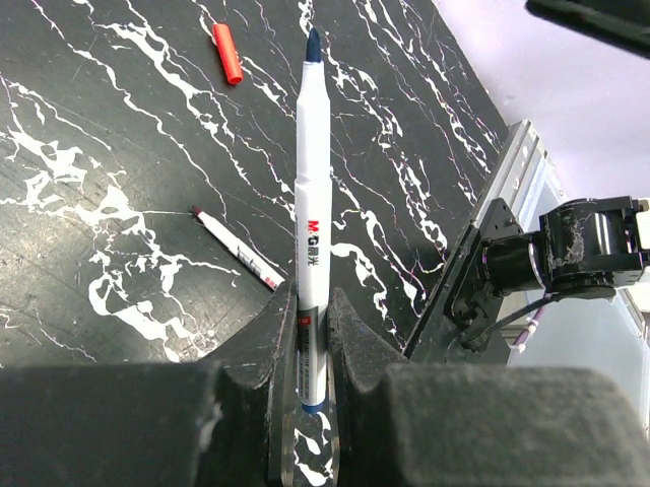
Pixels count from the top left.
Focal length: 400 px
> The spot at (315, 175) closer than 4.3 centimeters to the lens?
no
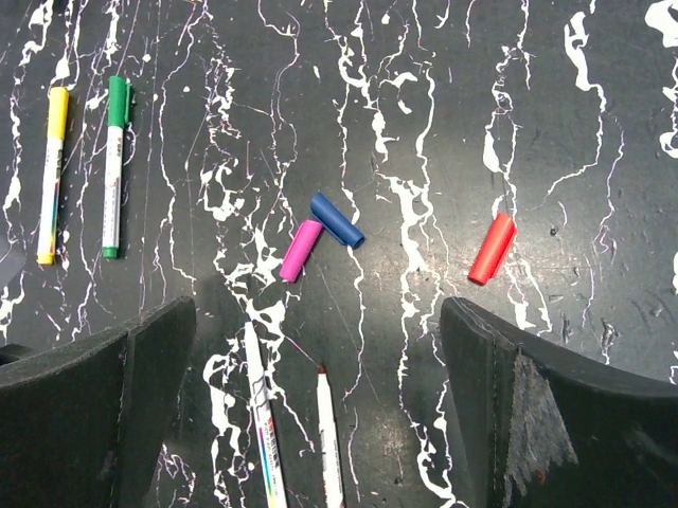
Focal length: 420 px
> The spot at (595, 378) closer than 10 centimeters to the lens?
yes
